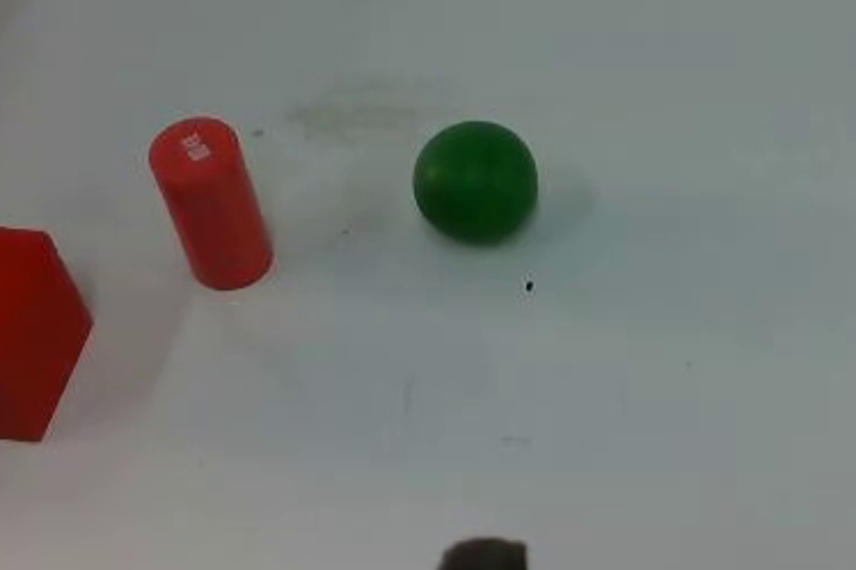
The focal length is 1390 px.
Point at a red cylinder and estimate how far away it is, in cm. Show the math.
Location: (214, 204)
Edges: (172, 217), (255, 190)
Span in pixels = √((255 - 172)² + (217 - 190)²) = 87 px
Physical span ≈ 2.8 cm
Distance from the camera = focal length · physical span / span in pixels = 1390 · 2.8 / 87 = 44.7 cm
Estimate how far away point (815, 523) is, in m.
0.435
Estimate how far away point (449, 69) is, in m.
0.569
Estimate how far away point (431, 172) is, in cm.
48.9
